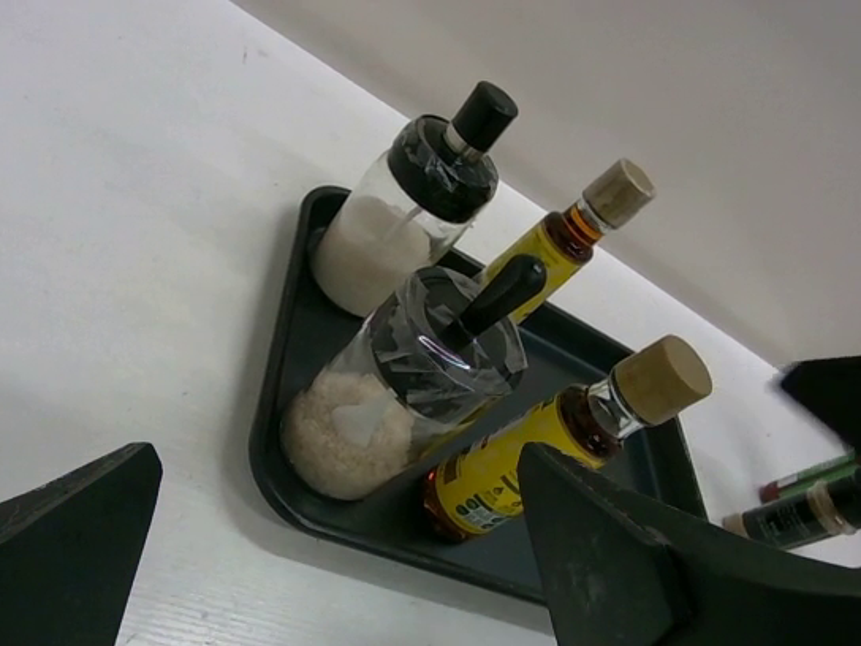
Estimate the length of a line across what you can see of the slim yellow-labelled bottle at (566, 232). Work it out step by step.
Real span ≈ 3.5 cm
Edges: (549, 213), (589, 258)
Span in pixels = sqrt((589 - 549)^2 + (258 - 213)^2) = 60 px
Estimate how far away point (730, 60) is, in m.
0.505
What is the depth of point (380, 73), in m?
0.552
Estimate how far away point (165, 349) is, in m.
0.298
